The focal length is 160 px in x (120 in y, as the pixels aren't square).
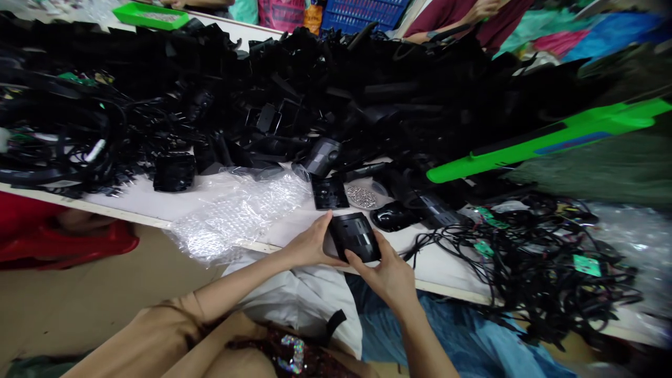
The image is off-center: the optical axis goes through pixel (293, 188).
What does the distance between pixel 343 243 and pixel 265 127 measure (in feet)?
1.201

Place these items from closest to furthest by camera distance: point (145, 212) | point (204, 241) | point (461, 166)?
1. point (461, 166)
2. point (204, 241)
3. point (145, 212)

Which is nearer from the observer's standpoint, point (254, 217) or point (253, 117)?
point (254, 217)

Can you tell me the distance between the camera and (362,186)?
16.67 inches

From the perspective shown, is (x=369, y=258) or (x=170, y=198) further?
(x=170, y=198)

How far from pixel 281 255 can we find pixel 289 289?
0.240m

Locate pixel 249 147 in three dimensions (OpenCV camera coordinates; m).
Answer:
(-0.105, -0.130, 0.391)

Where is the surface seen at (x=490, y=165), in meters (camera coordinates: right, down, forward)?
(0.262, -0.042, 0.220)

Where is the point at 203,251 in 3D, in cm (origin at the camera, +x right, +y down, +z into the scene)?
(-16.6, 15.1, 30.1)

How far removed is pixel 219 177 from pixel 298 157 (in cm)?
19.2

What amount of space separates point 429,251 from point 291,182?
389 millimetres

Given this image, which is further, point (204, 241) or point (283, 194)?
point (283, 194)

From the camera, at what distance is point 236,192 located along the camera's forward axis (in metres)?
0.370

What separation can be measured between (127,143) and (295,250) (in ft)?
1.495

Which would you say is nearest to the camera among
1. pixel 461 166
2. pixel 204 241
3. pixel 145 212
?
pixel 461 166

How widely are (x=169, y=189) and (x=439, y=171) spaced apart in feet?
1.673

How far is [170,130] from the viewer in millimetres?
378

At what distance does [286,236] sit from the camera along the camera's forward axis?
354 mm

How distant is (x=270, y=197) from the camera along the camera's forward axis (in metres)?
0.369

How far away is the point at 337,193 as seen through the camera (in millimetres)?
388

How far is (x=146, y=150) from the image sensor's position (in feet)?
1.213

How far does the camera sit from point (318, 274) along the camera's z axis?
1.494ft

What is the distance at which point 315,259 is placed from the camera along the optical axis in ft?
0.961
